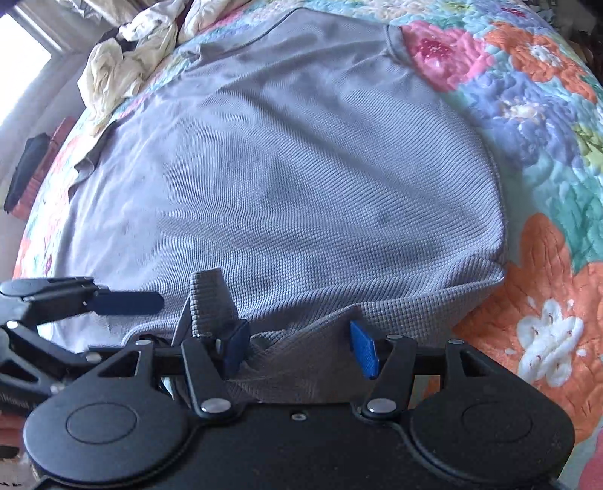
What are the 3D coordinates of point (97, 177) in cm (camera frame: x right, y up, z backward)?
(-38.3, 15.9, -41.7)

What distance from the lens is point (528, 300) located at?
14.2cm

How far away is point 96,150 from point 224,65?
0.309 m

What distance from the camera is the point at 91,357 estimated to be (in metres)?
0.097

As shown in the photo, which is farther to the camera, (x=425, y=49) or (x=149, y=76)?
(x=149, y=76)

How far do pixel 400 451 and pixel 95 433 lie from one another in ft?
0.208

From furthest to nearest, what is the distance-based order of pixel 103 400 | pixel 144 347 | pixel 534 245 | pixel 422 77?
pixel 422 77 → pixel 534 245 → pixel 144 347 → pixel 103 400

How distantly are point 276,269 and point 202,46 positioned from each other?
439 millimetres

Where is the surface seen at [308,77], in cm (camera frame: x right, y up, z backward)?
(1.2, 22.1, -28.6)

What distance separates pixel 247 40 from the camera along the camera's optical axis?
1.167ft

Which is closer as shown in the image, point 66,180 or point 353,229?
point 353,229

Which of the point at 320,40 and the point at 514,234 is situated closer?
the point at 514,234

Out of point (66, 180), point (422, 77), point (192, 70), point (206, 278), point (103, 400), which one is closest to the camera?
point (103, 400)

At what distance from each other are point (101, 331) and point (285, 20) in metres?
0.537

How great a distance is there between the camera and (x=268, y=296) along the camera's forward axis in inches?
8.54

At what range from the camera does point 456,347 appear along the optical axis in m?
0.079

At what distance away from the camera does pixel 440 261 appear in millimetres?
177

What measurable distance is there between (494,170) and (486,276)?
0.083 metres

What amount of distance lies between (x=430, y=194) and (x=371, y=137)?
8.2 centimetres

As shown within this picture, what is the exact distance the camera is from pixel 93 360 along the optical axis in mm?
96

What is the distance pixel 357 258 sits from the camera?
201 mm

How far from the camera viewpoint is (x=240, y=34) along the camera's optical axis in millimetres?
376

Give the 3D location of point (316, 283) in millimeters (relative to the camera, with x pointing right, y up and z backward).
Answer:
(13, -16, -206)
